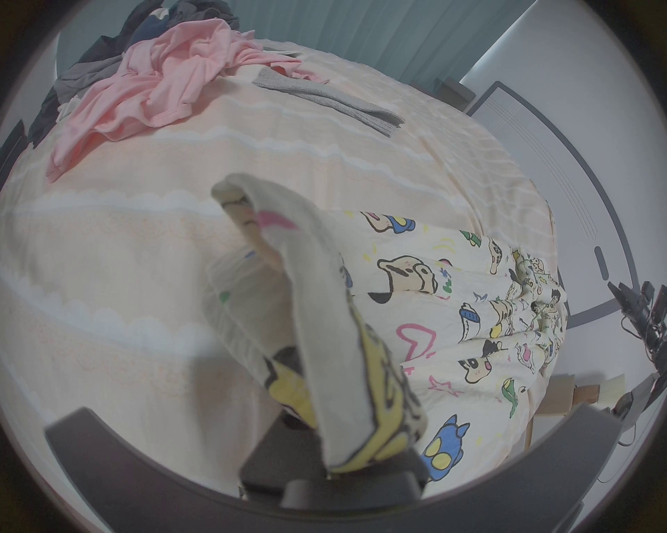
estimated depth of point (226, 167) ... 10.7 centimeters
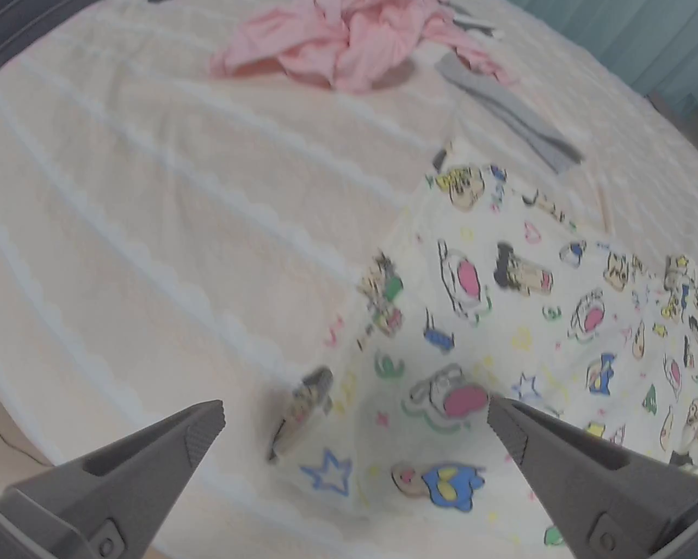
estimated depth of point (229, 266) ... 18.3 centimeters
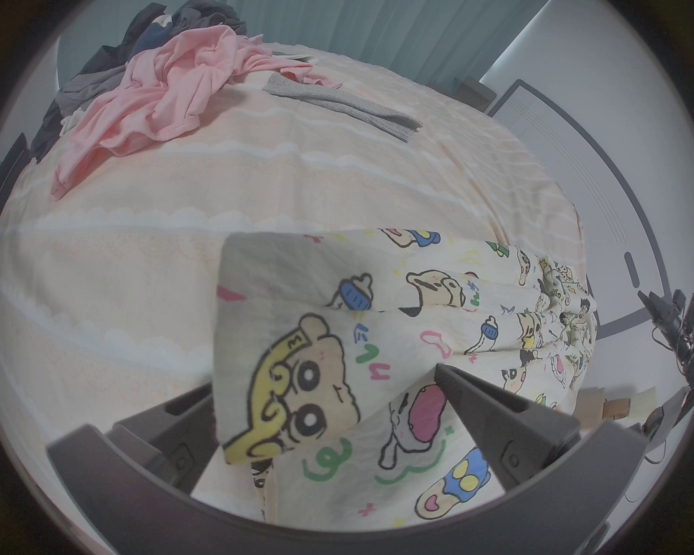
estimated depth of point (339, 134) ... 16.7 centimeters
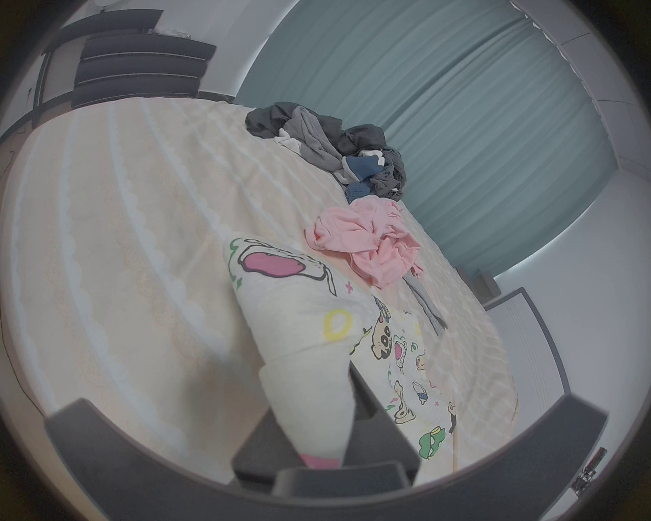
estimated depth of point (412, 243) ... 34.7 centimeters
